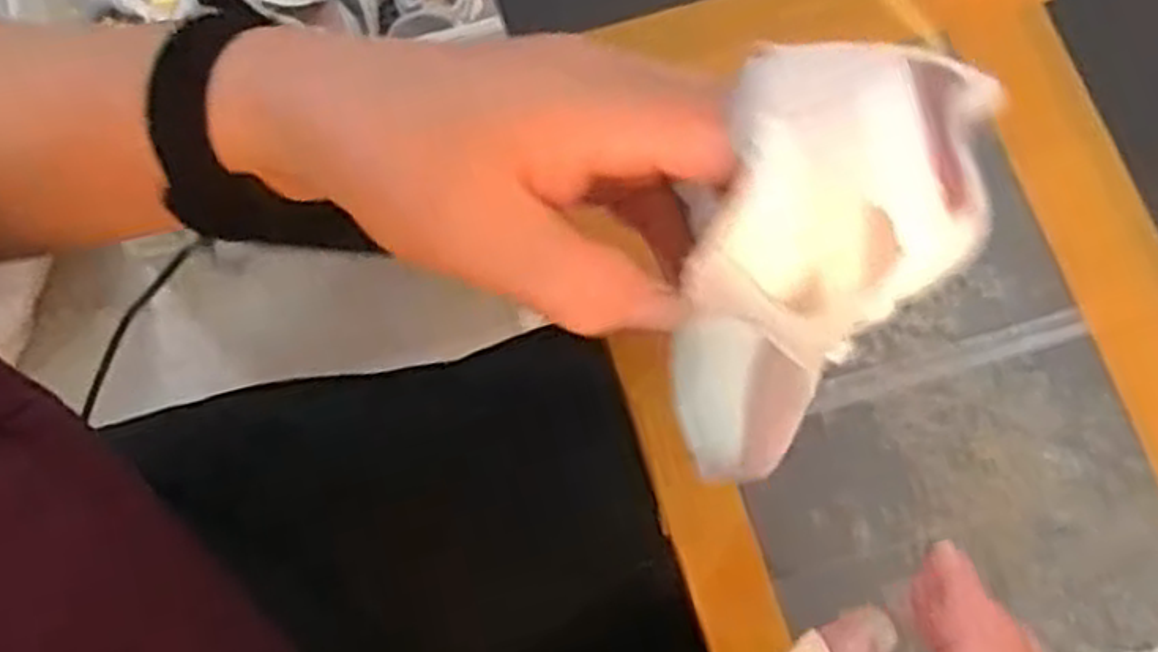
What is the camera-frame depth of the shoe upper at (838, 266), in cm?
29.7
